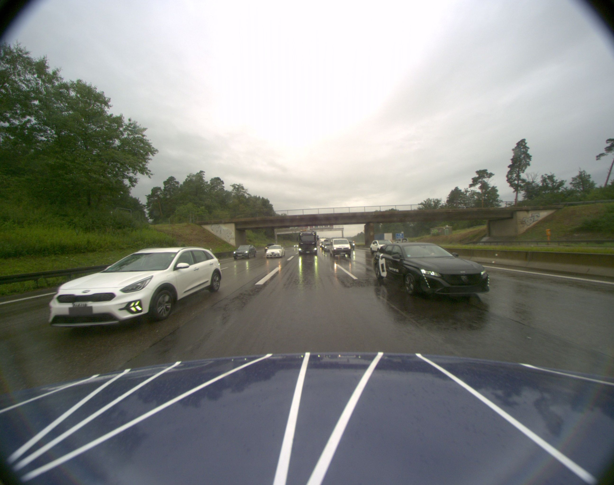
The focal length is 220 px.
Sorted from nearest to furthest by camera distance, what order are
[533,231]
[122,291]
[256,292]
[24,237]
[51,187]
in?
[122,291]
[256,292]
[24,237]
[51,187]
[533,231]

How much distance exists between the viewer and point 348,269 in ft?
74.3

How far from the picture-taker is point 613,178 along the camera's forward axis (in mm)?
51042

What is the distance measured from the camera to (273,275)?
1158 cm

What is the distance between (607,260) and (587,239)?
33.6 m

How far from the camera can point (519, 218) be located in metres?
36.3

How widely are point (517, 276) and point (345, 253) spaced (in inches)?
528

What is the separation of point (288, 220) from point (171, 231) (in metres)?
17.7

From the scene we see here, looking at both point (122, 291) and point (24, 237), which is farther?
point (24, 237)

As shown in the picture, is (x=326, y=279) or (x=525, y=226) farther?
(x=525, y=226)

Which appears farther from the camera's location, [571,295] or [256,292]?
[571,295]

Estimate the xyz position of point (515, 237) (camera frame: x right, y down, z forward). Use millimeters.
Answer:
(34717, -1190, 36195)

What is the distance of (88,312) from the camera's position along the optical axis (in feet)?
12.5

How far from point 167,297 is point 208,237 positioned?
3146 centimetres

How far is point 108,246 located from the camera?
50.2 ft

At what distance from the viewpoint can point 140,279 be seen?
4.74 meters

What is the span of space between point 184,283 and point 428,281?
617 cm

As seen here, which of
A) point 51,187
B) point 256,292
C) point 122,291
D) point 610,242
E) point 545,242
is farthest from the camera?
point 545,242

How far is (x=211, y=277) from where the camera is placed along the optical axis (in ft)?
22.7

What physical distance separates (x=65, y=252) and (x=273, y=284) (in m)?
13.4

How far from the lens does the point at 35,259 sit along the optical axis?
36.7 feet

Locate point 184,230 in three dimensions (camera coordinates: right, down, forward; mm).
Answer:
(-18755, -2266, 32753)

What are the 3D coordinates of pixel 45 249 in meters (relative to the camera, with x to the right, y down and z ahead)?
(-14.36, 0.24, 11.80)
